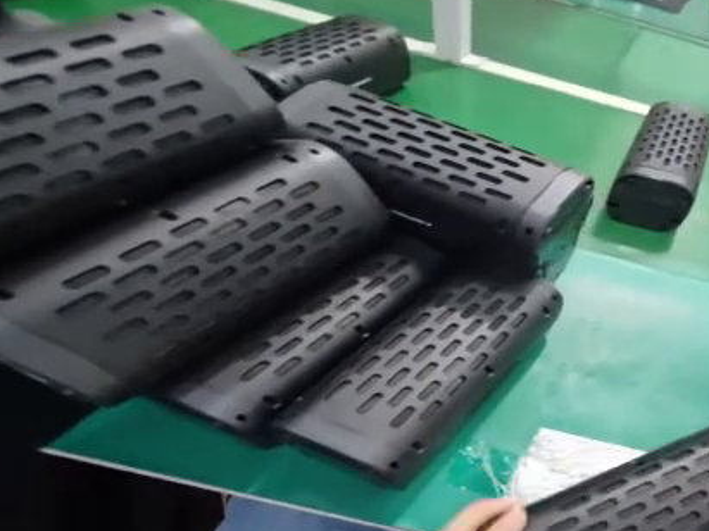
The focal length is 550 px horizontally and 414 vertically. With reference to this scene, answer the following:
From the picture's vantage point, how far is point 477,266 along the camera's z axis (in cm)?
45.9

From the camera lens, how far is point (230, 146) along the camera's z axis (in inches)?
15.99

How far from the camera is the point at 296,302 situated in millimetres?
427

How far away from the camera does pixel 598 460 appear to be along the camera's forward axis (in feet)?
1.301

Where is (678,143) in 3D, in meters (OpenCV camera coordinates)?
(0.351, -0.204, 0.586)

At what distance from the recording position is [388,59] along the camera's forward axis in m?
0.810

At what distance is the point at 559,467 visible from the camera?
40.1cm

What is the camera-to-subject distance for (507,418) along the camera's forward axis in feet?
1.474

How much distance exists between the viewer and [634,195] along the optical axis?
1.863ft

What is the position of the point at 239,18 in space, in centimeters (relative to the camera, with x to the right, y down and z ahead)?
(-12.9, -45.0, 99.8)

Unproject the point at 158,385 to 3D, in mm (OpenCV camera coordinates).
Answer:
(-105, 96, 401)

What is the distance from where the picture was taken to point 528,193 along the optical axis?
1.239 feet
